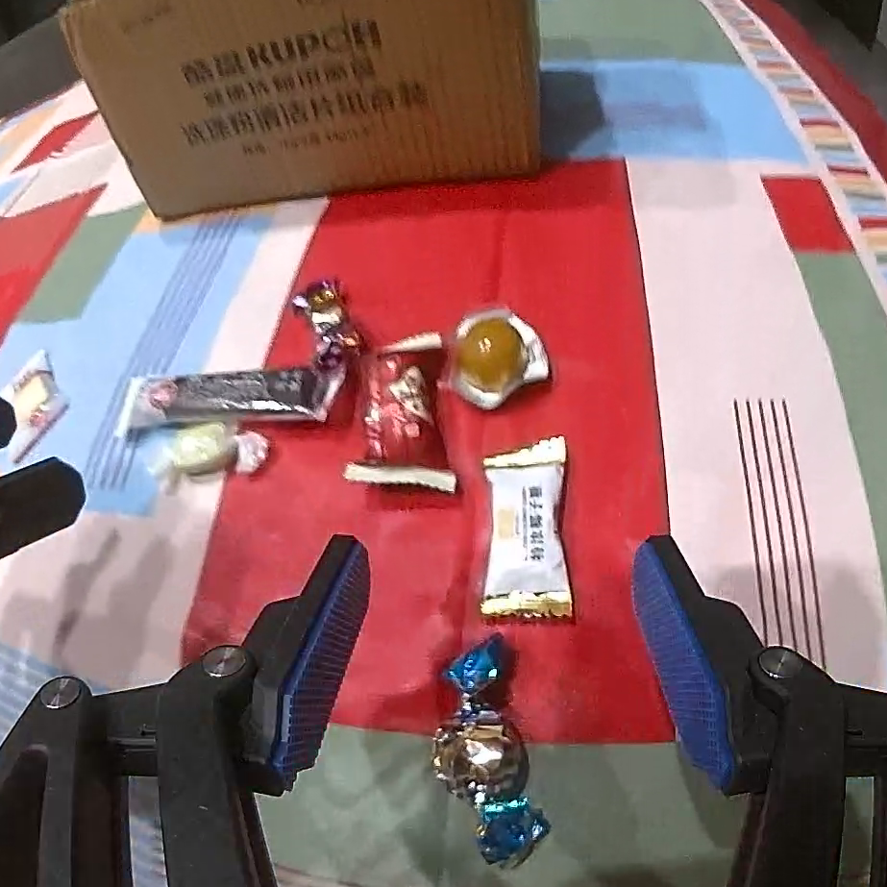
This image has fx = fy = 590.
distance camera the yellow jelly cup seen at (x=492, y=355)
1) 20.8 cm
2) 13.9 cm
1) 20.8 cm
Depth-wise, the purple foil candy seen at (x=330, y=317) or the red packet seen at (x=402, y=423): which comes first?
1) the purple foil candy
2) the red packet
2) the red packet
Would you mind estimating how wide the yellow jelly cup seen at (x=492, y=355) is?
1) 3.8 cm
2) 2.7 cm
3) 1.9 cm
1) 3.8 cm
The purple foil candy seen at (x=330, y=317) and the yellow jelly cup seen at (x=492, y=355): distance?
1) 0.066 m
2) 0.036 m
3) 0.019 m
1) 0.066 m
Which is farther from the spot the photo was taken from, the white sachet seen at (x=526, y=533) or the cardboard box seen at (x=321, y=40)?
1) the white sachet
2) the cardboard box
2) the cardboard box
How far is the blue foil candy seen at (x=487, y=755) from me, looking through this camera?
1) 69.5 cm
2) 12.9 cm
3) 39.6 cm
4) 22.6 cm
2) 12.9 cm
